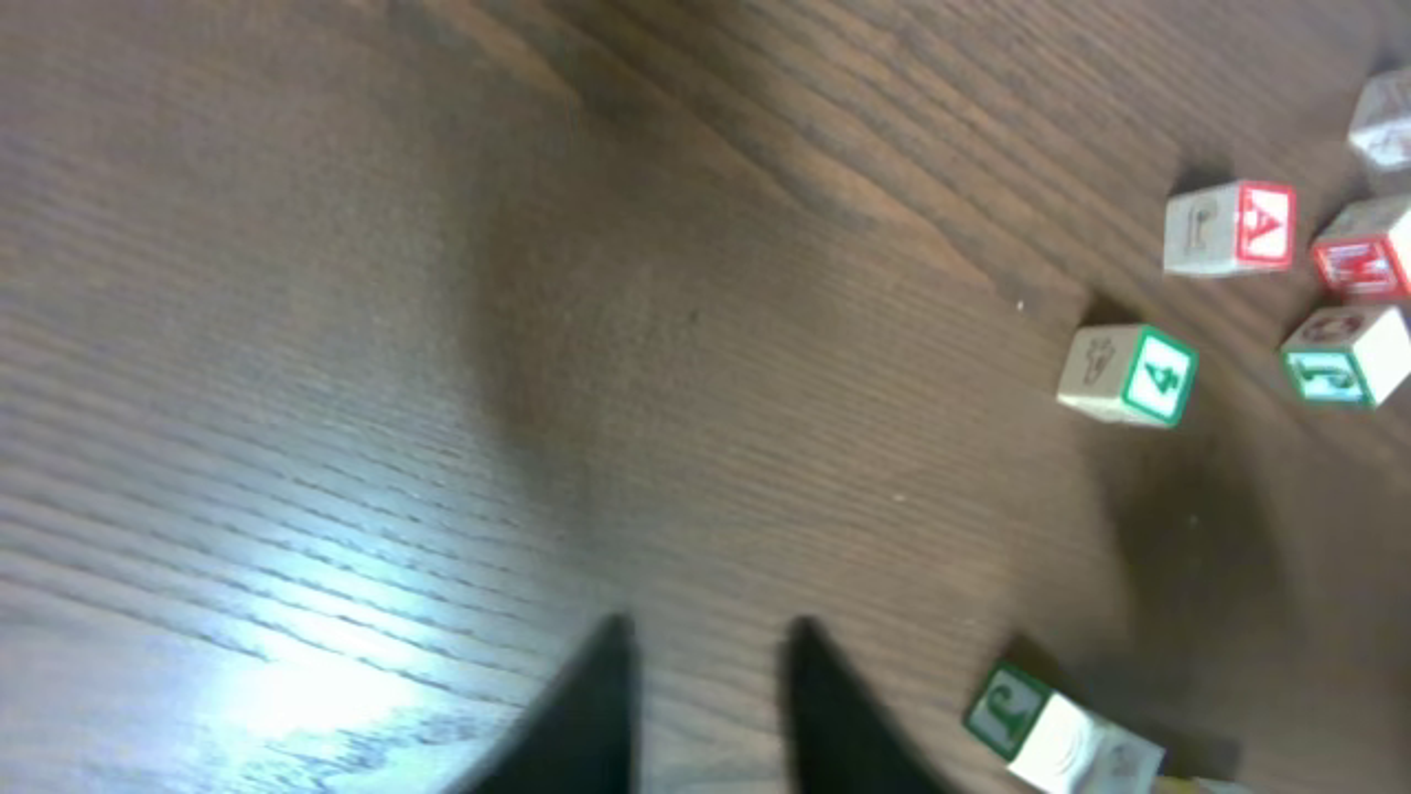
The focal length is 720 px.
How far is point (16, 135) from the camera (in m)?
0.18
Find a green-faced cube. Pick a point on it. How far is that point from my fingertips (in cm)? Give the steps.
Where the fingertips would meet: at (704, 652), depth ≈ 9.5 cm
Green-faced cube: at (1129, 373), depth ≈ 25.0 cm
Forward = object depth − fingertip depth = 25.0 − 9.5 = 15.5 cm
Right of the fingertips ≈ 14.8 cm
Down from the fingertips ≈ -4.3 cm
Straight-line distance = √(forward² + right² + down²) = √(15.5² + 14.8² + (-4.3)²) = 21.9 cm
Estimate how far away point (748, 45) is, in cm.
23.5
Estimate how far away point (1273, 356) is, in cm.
31.6
